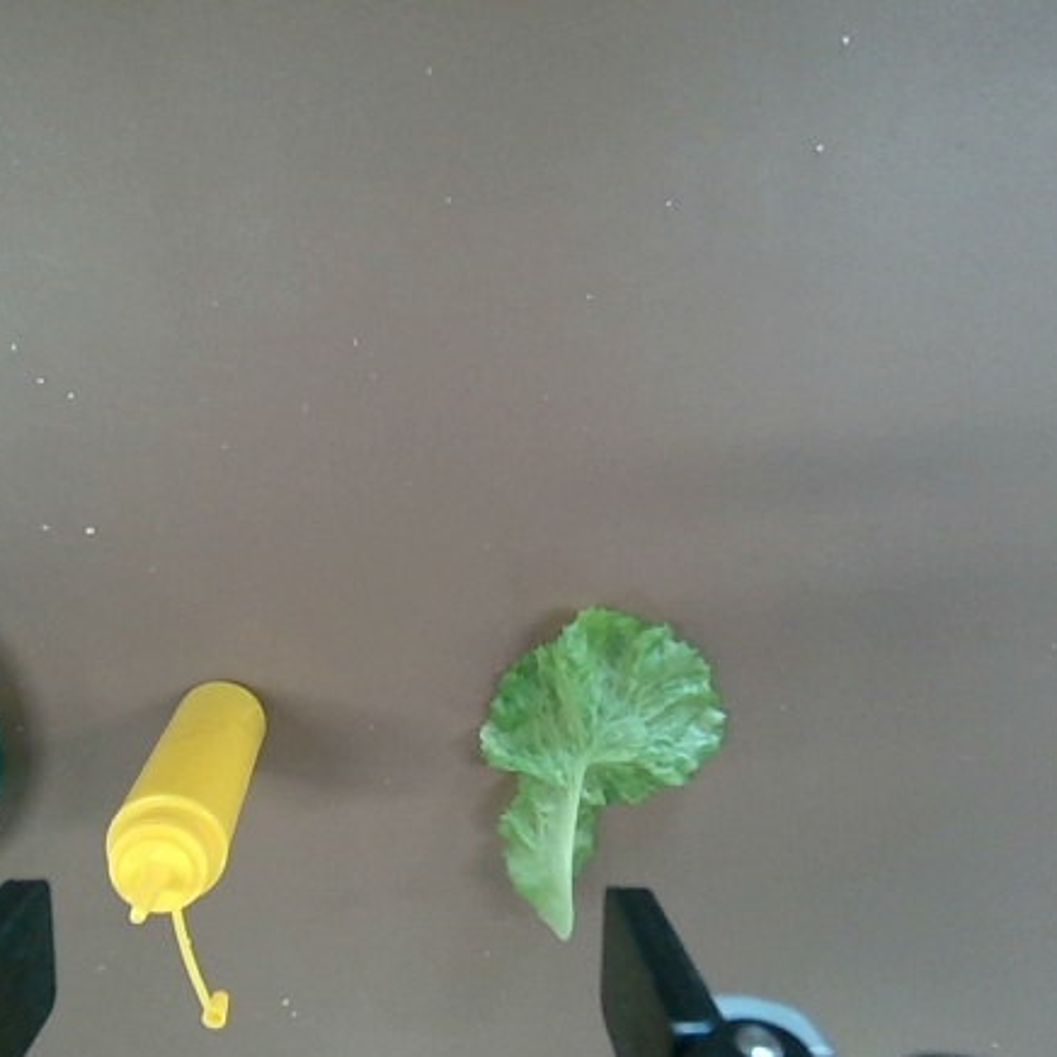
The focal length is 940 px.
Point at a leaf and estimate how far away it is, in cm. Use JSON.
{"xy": [600, 745], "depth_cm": 48.1}
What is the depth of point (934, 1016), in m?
0.544
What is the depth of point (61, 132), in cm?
42.8
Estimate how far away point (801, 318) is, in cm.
44.8
